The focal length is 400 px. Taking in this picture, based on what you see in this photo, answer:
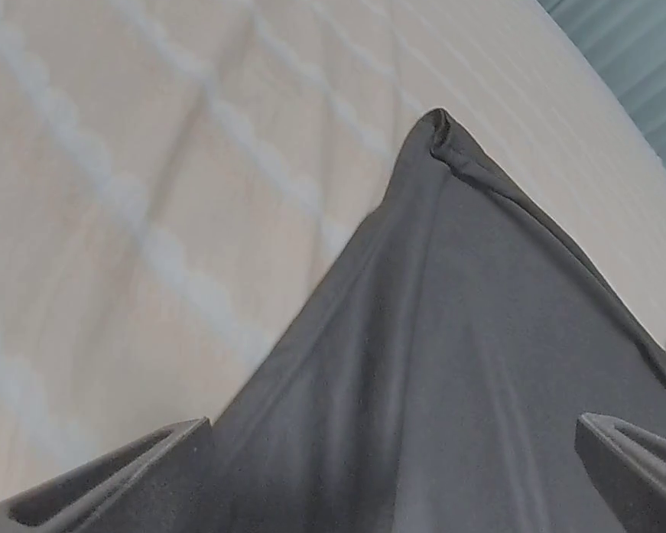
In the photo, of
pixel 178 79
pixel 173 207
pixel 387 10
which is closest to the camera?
pixel 173 207

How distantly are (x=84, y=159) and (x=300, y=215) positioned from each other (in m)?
0.103

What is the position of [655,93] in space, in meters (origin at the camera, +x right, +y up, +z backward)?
(1.151, 0.617, -1.054)

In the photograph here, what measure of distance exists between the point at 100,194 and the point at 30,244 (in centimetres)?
3.5

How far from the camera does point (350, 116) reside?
0.248 metres

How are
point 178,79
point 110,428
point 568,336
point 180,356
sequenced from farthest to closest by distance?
point 568,336 > point 178,79 > point 180,356 > point 110,428

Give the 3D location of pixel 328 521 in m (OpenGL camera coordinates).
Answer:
(-0.004, -0.100, -0.143)

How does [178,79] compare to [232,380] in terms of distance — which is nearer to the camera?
[232,380]

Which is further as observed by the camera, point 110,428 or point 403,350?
point 403,350

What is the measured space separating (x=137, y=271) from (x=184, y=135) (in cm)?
7.2

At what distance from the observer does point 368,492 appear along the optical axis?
0.153 m

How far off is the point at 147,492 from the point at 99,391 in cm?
7.3

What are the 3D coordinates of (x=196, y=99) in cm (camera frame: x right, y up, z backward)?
(-7.3, 8.6, -19.5)

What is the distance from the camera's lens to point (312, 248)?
197 mm

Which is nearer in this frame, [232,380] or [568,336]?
[232,380]

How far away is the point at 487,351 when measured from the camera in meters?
0.224

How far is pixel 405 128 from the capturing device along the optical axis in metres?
0.276

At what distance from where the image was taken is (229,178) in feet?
0.616

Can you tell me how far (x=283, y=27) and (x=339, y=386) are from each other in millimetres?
238

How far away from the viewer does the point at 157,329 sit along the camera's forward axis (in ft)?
0.489

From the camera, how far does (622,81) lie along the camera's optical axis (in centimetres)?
110.8

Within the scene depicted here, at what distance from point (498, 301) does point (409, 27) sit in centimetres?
29.0

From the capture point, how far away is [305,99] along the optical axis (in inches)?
9.24
